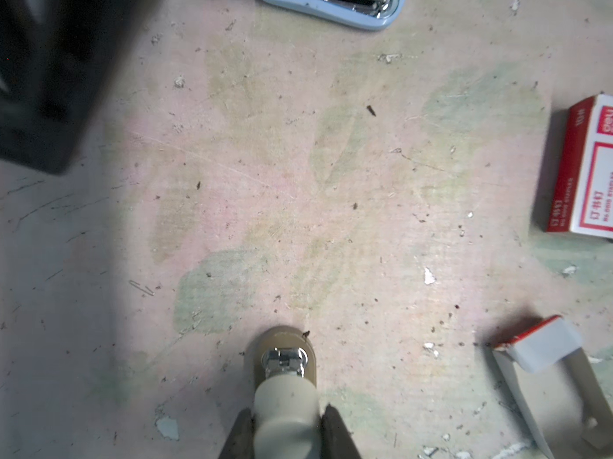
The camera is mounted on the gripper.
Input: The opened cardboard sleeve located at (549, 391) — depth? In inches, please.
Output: 5.2
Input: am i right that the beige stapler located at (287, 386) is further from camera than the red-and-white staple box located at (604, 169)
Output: no
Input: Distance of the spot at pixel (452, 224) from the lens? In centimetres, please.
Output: 13.6
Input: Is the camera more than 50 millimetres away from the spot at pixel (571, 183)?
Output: yes
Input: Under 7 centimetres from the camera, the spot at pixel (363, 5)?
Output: no
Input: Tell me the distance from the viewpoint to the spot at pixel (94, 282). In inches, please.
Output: 5.0
